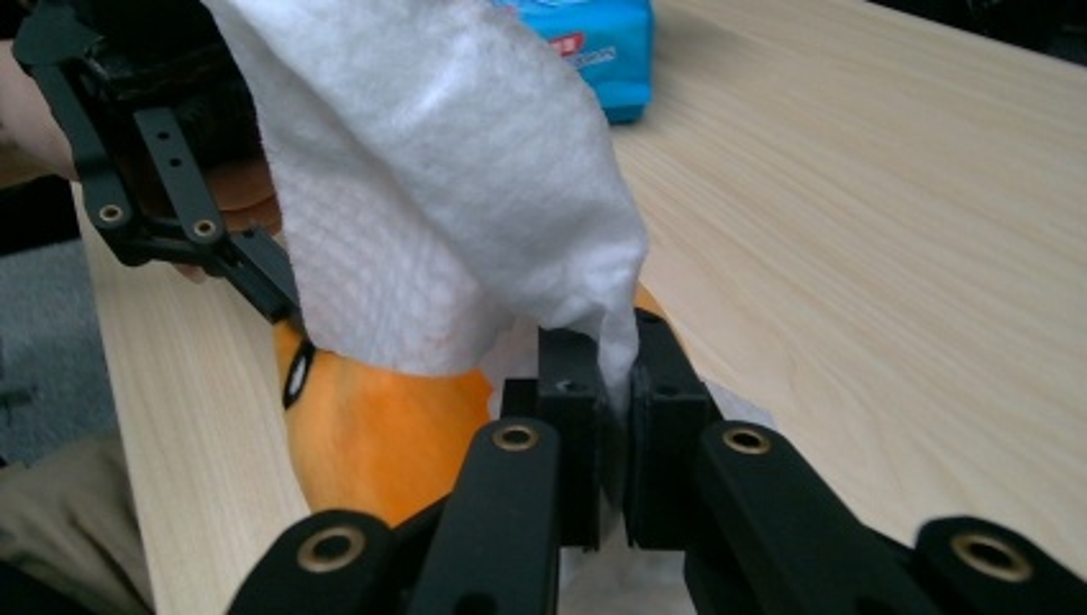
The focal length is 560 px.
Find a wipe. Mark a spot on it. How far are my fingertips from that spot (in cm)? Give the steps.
Where the fingertips would meet: at (587, 340), depth ≈ 11.2 cm
Wipe: at (462, 224), depth ≈ 8.1 cm
Ahead = object depth - fingertip depth = 8.1 - 11.2 = -3.1 cm
Right of the fingertips ≈ -2.1 cm
Down from the fingertips ≈ -1.9 cm
Straight-line distance = √(ahead² + right² + down²) = √((-3.1)² + (-2.1)² + (-1.9)²) = 4.2 cm
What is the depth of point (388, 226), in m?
0.09
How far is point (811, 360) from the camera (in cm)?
23.8
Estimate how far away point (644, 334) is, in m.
0.10
